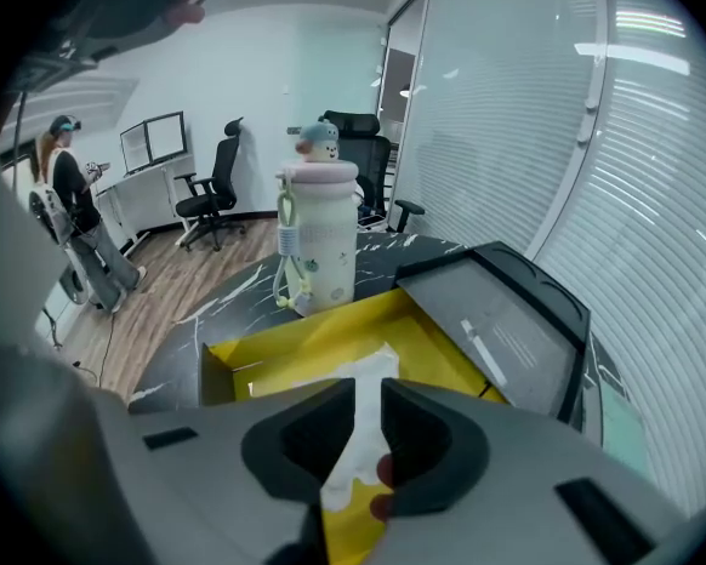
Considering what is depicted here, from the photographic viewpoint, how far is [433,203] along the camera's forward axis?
84.3 cm

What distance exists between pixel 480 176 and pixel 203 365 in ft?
2.81

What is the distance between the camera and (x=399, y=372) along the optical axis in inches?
6.66

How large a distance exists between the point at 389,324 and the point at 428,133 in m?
1.08

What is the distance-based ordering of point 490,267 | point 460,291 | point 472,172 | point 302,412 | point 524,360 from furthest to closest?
1. point 472,172
2. point 490,267
3. point 460,291
4. point 524,360
5. point 302,412

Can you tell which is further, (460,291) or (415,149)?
(415,149)

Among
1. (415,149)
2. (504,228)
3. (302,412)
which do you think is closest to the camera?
(302,412)

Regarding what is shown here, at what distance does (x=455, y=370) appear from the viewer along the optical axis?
6.64 inches

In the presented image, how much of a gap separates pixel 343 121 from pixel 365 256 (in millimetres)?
1135

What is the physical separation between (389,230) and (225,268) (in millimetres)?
1402

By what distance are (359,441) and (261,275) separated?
260 mm

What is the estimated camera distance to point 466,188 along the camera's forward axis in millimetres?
618

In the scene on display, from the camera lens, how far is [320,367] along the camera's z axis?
6.68 inches

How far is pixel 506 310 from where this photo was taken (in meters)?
0.17

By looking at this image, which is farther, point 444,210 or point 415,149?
point 415,149

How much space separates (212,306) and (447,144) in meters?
1.03

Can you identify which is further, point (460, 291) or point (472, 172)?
point (472, 172)

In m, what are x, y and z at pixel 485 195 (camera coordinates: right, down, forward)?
(0.476, -0.320, 0.533)

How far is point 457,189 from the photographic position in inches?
26.22

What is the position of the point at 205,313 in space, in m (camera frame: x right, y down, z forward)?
(-0.202, 0.041, 0.213)

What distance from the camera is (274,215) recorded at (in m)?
2.19

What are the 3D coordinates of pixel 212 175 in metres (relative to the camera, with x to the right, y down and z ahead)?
(-1.525, -1.161, 1.561)

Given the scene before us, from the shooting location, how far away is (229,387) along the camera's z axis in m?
0.14
